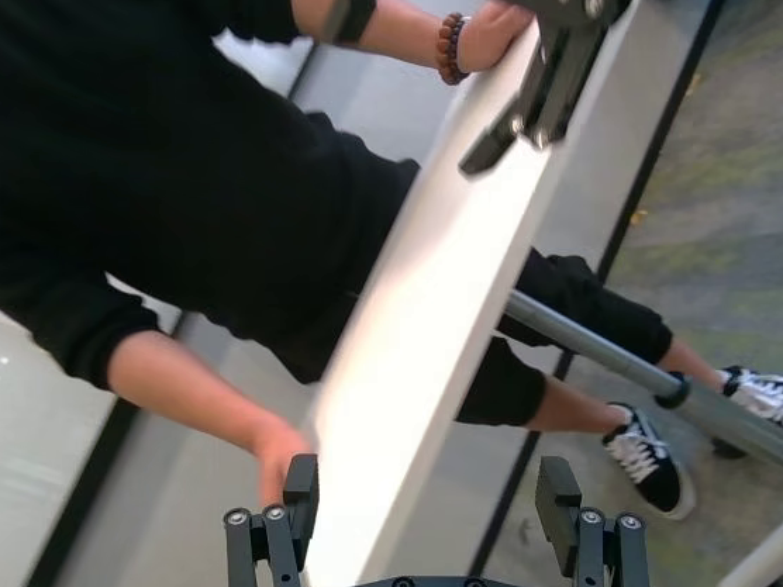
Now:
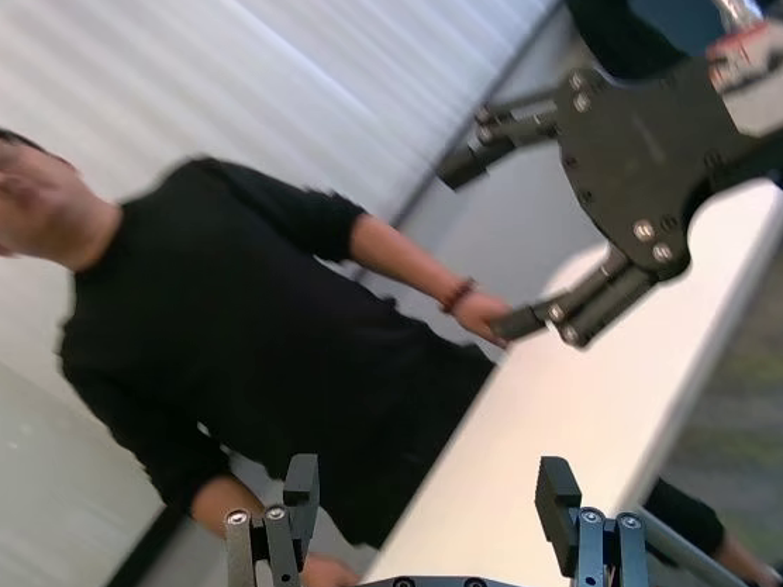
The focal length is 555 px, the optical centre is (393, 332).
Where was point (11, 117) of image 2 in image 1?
out of view
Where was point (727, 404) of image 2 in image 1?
[676, 218]
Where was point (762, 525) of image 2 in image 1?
[709, 330]
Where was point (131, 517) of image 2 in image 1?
[83, 418]
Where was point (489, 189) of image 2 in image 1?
hidden
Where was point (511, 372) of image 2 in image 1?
[420, 196]
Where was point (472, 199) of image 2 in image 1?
hidden
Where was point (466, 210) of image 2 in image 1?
hidden
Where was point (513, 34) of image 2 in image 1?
out of view
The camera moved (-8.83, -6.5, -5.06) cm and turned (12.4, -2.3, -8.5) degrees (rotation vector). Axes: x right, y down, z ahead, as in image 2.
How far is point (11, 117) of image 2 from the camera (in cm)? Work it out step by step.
In image 1: out of view, so can't triangulate
Depth ≈ 119.0 cm
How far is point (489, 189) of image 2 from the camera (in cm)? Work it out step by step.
In image 1: hidden, so can't triangulate
Depth ≈ 154.7 cm
